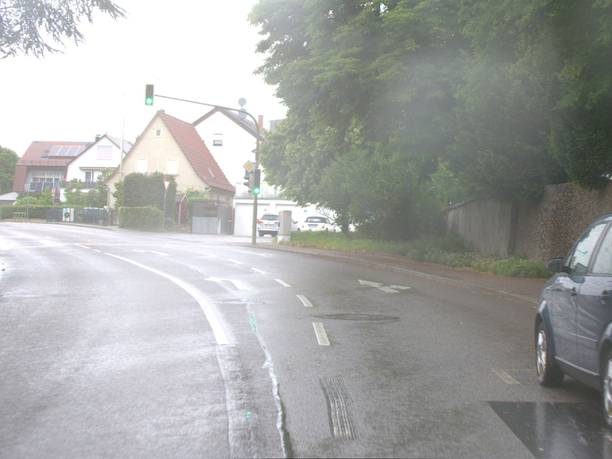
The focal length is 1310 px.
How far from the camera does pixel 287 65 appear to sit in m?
42.7

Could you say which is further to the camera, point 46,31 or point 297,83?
point 297,83

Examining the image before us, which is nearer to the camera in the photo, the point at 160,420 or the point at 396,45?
the point at 160,420

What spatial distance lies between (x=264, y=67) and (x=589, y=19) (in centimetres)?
1905

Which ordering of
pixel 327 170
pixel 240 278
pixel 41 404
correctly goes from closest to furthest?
pixel 41 404 < pixel 240 278 < pixel 327 170

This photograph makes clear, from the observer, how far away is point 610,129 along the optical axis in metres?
26.0

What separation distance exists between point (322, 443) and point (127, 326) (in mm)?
8763

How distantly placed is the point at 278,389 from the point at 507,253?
2695 centimetres

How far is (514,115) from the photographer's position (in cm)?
3305

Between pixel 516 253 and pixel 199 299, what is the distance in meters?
17.4

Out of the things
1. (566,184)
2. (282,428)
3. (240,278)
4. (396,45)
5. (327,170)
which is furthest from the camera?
(327,170)

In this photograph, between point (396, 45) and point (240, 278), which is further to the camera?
point (396, 45)

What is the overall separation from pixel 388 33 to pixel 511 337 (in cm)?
2255

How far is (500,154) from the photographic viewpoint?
33.4 m

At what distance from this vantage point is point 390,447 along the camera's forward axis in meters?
8.58

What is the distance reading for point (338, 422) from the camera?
944 cm

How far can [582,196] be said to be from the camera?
99.0 ft

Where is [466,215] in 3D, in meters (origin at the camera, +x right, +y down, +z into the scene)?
(6.32, -0.53, 51.38)

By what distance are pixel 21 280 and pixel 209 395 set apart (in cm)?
1676

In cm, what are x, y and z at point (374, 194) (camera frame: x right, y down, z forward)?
(272, -137, 5173)

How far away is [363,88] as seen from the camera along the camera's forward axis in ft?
121

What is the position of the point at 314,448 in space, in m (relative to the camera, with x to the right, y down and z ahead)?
(0.05, 1.40, 8.45)

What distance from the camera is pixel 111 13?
29648 mm
